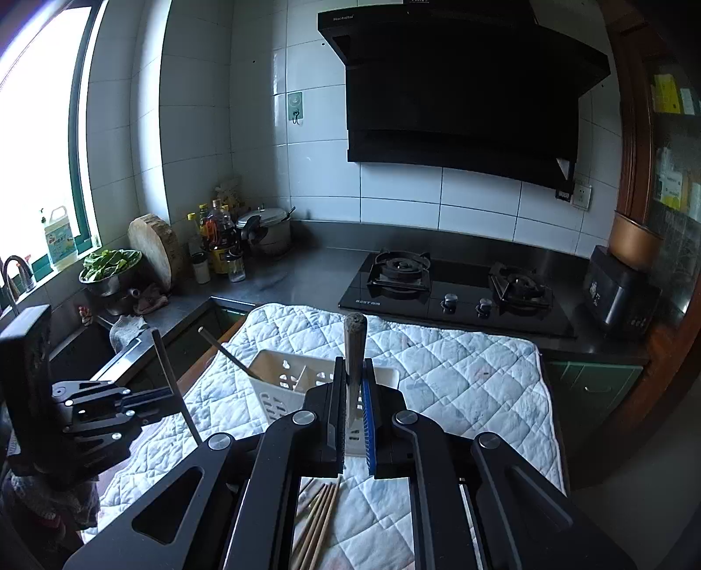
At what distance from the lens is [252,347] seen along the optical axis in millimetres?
580

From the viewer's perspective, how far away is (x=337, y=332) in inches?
24.71

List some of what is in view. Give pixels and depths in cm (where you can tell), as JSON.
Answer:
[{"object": "pot", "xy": [273, 237], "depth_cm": 104.3}, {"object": "chopstick", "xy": [354, 346]}, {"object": "black gas hob", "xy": [455, 285], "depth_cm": 86.3}, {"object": "black appliance", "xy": [621, 298]}, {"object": "round chopping block", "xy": [156, 252], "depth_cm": 74.2}]

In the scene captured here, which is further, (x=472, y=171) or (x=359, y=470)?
(x=472, y=171)

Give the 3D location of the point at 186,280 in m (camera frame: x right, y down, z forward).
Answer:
(-0.646, -0.074, 0.937)

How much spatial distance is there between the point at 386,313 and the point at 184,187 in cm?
93.1

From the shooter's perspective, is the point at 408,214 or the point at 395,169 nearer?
the point at 395,169

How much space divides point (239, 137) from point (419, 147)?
83.4 cm

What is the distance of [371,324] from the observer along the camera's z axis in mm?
644

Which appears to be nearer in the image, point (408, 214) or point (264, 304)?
point (264, 304)

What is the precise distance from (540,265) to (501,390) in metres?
0.76

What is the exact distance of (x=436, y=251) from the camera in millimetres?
1048

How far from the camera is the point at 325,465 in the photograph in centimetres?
6.3

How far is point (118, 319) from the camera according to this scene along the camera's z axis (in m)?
0.68

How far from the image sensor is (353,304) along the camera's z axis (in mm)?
771

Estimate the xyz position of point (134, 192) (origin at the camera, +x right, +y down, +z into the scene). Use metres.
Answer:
(-0.954, -0.474, 0.845)

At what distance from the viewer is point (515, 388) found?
44.4cm

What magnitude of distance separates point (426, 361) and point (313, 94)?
1.08m
